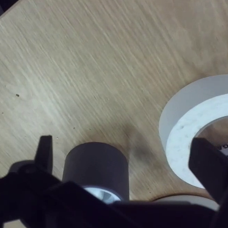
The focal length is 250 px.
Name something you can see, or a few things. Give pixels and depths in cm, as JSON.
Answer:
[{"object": "grey masking tape", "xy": [96, 166], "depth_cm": 33.2}]

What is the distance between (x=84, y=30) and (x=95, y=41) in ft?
0.058

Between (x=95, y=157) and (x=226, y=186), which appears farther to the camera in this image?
(x=95, y=157)

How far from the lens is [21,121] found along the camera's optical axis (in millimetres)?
348

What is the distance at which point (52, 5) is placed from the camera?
277mm

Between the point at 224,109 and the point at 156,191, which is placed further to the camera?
the point at 156,191

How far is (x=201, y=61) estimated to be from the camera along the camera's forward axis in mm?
311

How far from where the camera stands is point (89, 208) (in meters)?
0.084

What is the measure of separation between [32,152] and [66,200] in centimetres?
31.0

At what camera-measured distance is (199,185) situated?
0.333 m

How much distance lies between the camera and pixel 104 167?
0.333 metres

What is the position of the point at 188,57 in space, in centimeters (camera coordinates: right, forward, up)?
(8.4, 30.8, 6.5)

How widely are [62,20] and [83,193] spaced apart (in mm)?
241

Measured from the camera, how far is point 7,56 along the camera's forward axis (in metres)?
0.303

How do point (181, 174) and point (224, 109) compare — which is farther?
point (181, 174)

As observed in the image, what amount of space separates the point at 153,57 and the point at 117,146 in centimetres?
13.7

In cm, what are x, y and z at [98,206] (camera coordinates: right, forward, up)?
(-0.5, 8.6, -3.1)

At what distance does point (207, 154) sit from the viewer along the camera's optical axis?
14.9 centimetres
